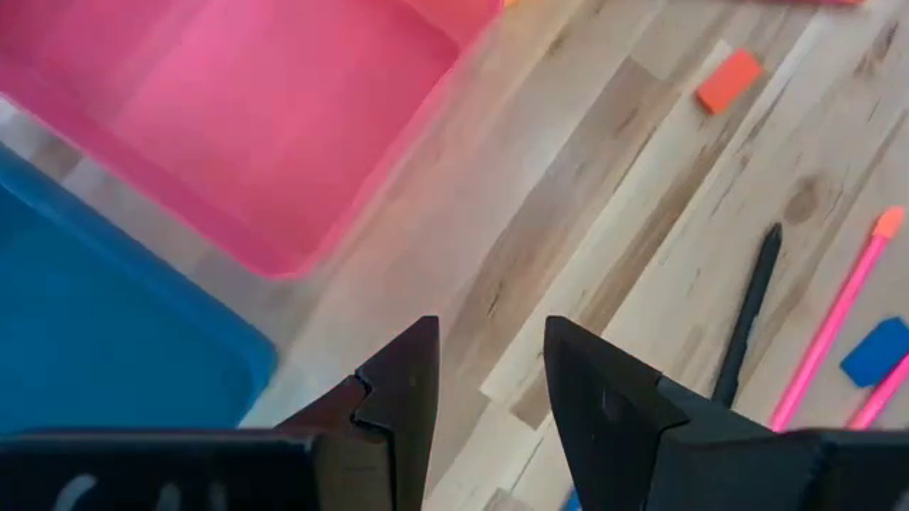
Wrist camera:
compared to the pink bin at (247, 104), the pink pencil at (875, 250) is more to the right in this shot.
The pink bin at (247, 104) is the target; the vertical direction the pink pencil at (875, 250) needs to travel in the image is up.
